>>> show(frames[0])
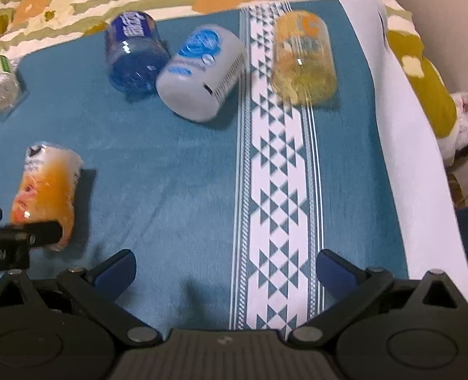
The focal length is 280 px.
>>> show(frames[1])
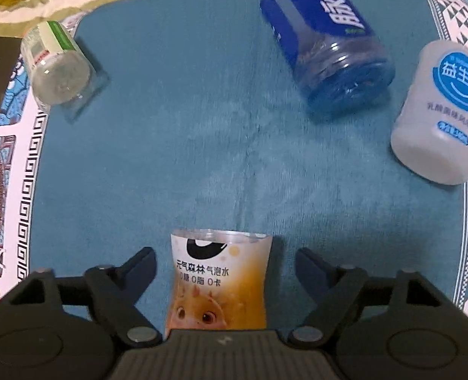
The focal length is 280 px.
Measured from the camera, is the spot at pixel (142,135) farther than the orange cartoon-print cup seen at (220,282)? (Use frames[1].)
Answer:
Yes
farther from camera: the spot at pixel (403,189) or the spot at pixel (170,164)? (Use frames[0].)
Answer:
The spot at pixel (170,164) is the more distant one.
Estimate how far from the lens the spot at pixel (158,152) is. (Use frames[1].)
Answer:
Looks like 21.5 centimeters.
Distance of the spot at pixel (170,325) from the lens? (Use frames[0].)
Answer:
The camera is 19.7 centimeters from the spot at pixel (170,325).
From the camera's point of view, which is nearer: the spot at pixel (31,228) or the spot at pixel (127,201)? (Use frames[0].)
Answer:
The spot at pixel (31,228) sits closer.
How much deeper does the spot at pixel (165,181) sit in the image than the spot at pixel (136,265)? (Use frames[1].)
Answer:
by 9.7 centimeters
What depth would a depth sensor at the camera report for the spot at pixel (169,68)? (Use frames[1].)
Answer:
Approximately 22.4 centimeters.
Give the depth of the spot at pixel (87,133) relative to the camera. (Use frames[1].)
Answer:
I'd estimate 23.7 centimeters.
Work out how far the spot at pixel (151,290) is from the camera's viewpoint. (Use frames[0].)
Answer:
It's 20.8 centimeters away.
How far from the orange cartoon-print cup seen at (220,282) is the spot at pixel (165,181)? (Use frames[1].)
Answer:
It comes to 10.3 centimeters.
